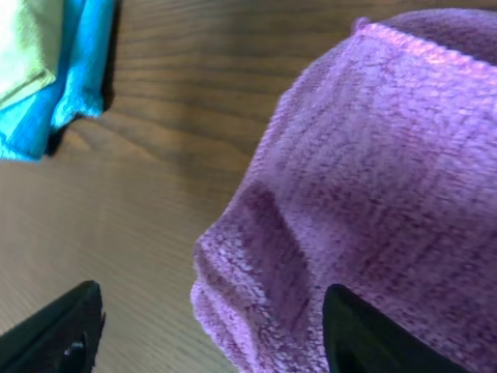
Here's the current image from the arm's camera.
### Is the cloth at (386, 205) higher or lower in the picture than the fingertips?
Higher

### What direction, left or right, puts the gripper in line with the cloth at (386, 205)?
Right

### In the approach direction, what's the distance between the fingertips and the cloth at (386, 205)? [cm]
0.6 centimetres

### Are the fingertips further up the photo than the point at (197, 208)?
No

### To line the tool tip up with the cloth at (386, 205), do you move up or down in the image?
Up

